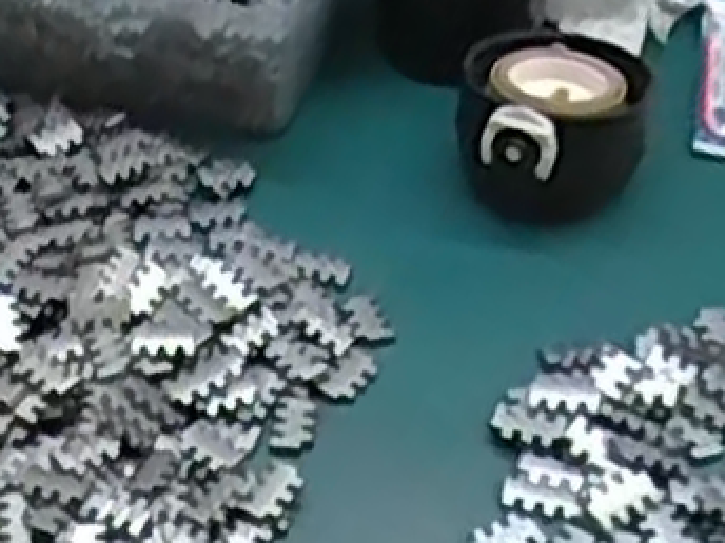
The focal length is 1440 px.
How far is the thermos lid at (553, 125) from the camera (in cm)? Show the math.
Edge pixels: (455, 123), (645, 123)
True size: about 6.5 cm
Size in pixels = 645 - 455 = 190 px
Distance from the camera = focal length * true size / size in pixels = 1440 * 6.5 / 190 = 49.3 cm
